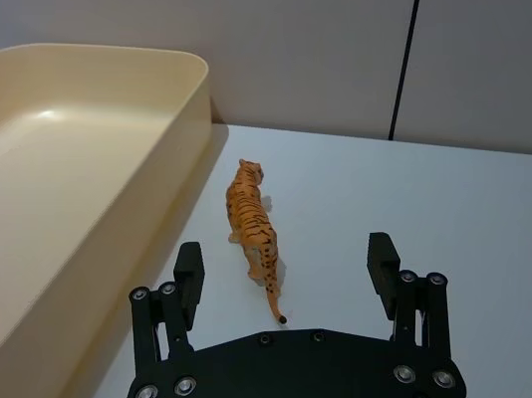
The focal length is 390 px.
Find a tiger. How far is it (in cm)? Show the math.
Position in the image: (252, 227)
Opposite edges: (240, 244), (276, 240)
Size in the image = sqrt((276 - 240)^2 + (244 - 240)^2) = 36 px
Actual size ≈ 2.4 cm
Distance = focal length * actual size / size in the image = 390 * 2.4 / 36 = 26.0 cm
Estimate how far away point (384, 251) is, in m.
0.17
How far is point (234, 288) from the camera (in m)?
0.28
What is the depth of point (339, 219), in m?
0.33
